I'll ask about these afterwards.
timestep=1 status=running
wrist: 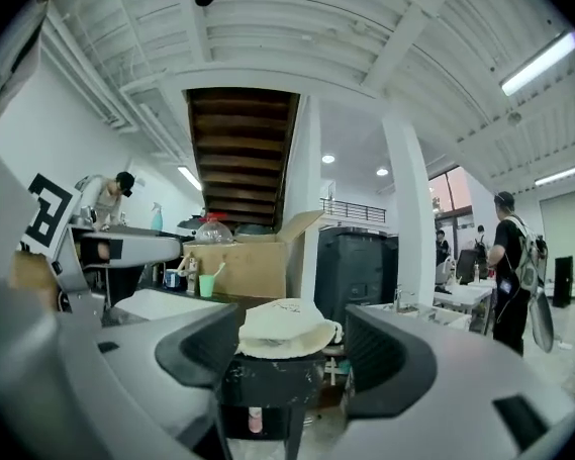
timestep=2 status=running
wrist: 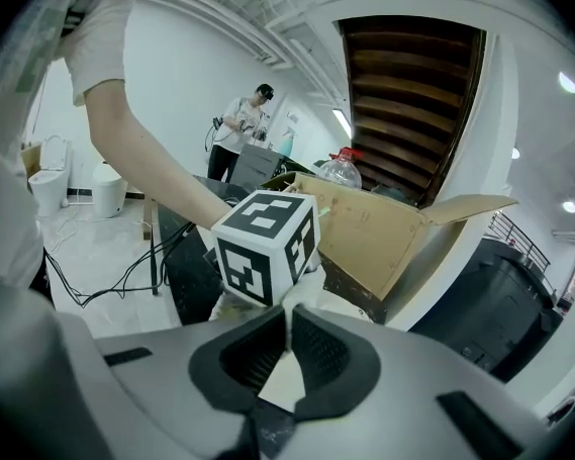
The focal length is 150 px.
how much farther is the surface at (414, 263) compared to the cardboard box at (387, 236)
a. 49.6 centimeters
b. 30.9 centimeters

b.

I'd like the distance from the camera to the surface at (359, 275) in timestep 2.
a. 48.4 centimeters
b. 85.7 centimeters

a.

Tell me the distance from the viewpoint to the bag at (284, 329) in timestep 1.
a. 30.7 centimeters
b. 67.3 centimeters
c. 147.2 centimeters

a.

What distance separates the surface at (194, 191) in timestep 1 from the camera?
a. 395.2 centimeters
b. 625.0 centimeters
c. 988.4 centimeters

a.

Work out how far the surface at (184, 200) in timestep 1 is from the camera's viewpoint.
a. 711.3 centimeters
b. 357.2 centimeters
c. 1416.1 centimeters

b.

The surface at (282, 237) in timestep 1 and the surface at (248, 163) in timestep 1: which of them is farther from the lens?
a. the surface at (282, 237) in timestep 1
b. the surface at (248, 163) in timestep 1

b.

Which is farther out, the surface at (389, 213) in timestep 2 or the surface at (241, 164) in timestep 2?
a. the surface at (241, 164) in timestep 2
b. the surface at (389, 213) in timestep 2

a.

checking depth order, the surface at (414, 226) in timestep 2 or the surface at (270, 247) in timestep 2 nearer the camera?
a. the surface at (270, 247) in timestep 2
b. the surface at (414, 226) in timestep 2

a.

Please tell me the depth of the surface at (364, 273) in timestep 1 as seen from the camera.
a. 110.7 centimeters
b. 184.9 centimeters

a.

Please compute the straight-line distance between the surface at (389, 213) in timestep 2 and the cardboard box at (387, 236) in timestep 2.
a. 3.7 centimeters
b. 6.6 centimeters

b.

